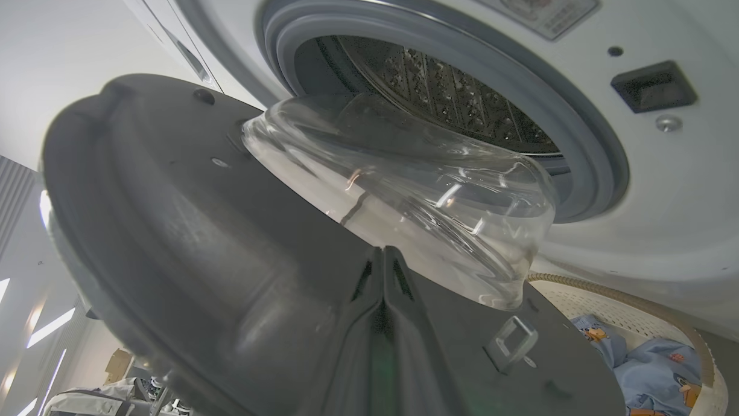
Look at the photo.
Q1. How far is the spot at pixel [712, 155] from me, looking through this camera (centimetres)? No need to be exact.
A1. 11 centimetres

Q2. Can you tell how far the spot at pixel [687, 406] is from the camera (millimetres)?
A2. 275 millimetres

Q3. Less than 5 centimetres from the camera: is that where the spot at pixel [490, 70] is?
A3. nope

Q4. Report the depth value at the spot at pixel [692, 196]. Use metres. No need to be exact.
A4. 0.14 metres

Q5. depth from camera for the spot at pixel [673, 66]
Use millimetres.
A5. 84 millimetres

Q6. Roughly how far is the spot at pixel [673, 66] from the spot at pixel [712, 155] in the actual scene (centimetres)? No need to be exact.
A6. 6 centimetres

